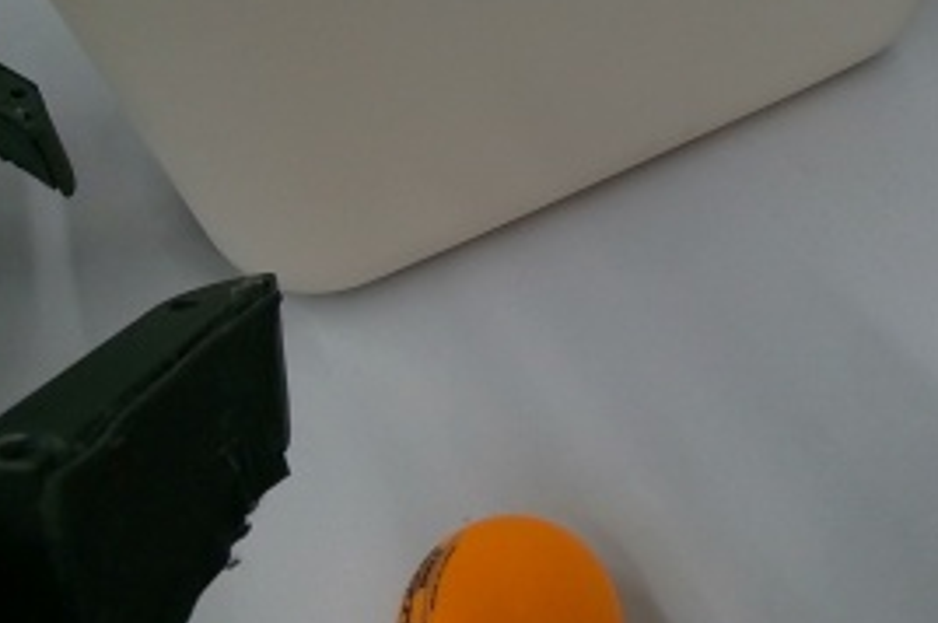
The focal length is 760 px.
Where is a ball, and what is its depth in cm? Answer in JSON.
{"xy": [516, 596], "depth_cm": 12.4}
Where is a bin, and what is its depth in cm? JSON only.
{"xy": [453, 15], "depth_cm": 16.4}
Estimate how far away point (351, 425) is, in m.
0.19
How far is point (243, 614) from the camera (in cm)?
16.1
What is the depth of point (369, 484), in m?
0.18
